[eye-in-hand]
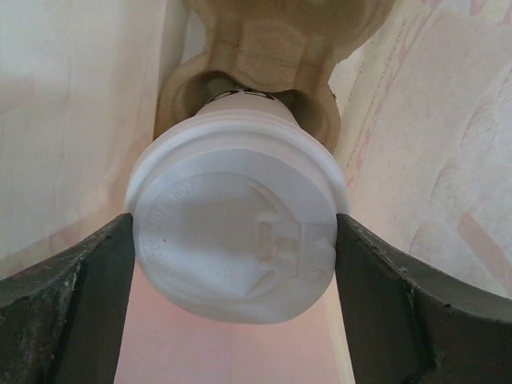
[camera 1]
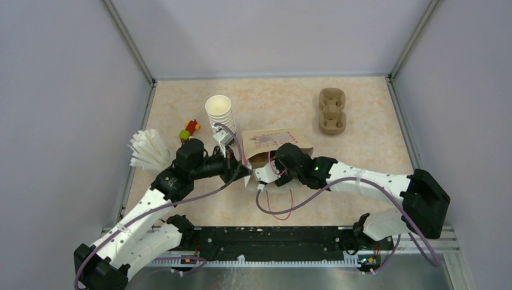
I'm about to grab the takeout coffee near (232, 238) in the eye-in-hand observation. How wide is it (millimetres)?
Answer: roughly 76 mm
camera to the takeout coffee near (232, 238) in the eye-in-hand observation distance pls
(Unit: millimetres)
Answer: roughly 132 mm
